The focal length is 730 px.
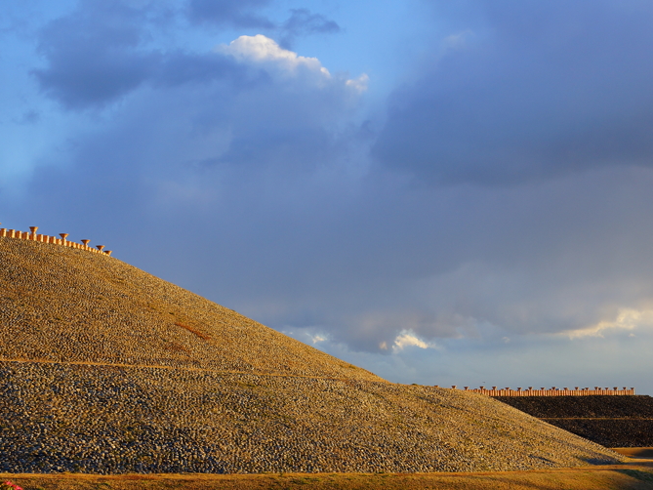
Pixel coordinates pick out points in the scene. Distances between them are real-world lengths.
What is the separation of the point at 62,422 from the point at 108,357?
7358mm

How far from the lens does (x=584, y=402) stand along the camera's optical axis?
7161cm

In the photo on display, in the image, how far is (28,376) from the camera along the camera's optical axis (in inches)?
1142

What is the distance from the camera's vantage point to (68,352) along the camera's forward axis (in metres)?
32.4

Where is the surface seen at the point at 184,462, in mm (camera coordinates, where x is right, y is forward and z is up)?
(-4869, 24581, -7480)

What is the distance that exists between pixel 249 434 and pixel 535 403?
4796cm

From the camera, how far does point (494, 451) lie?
32907 millimetres

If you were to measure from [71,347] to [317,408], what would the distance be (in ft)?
38.4

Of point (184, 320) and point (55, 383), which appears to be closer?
point (55, 383)

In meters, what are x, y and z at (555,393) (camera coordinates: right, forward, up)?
(23.08, 75.26, -15.10)

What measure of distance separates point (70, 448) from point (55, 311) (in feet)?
46.7

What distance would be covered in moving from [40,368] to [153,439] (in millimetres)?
7559

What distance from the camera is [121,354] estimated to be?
110ft

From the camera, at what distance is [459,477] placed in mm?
27631

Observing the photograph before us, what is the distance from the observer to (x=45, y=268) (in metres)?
42.1

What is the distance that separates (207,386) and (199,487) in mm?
9862

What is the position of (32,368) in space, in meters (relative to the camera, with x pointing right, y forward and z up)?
(-12.43, 29.87, -5.23)

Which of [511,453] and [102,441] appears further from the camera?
[511,453]

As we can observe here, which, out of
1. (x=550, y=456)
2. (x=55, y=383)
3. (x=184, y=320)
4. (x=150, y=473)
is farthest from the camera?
(x=184, y=320)

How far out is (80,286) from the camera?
41097 mm

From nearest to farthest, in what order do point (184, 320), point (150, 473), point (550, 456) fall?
point (150, 473) → point (550, 456) → point (184, 320)

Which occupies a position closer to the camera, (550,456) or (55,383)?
(55,383)

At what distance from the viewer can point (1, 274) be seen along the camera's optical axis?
3949 centimetres
